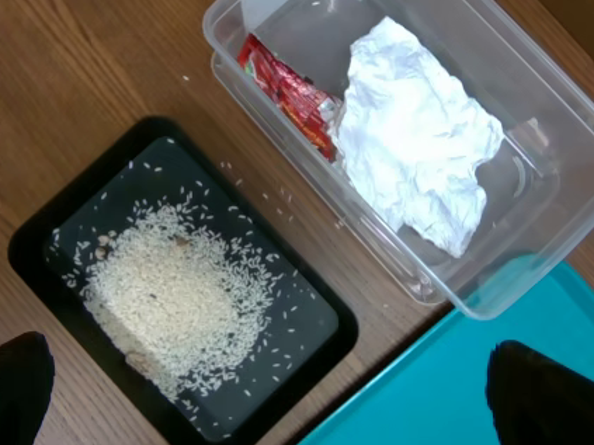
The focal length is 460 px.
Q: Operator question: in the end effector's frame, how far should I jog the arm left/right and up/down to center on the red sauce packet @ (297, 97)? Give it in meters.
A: right: 0.022 and down: 0.032
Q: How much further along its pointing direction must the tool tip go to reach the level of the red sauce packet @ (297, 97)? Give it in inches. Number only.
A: 14.0
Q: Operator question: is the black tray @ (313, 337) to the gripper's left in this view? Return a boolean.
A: False
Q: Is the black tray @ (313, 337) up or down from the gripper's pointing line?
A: down
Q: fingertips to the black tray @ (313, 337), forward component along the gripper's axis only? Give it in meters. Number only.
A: 0.254
